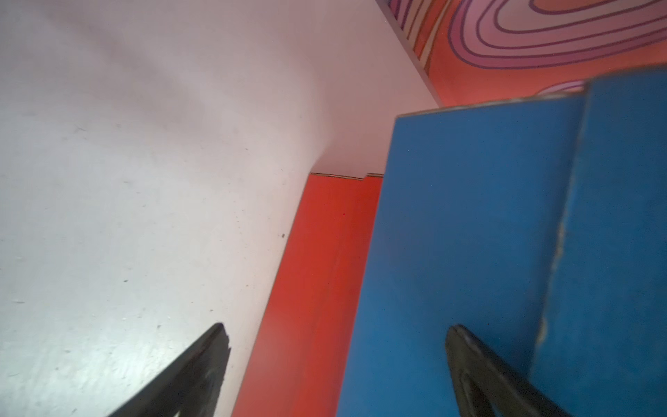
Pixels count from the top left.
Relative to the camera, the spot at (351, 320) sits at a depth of 16cm.
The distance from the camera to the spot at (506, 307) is 9cm.
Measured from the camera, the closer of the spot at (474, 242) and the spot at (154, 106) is the spot at (474, 242).
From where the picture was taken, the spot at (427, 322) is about 11cm away.
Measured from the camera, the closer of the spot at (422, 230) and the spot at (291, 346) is the spot at (422, 230).
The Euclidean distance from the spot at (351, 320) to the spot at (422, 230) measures 8cm.
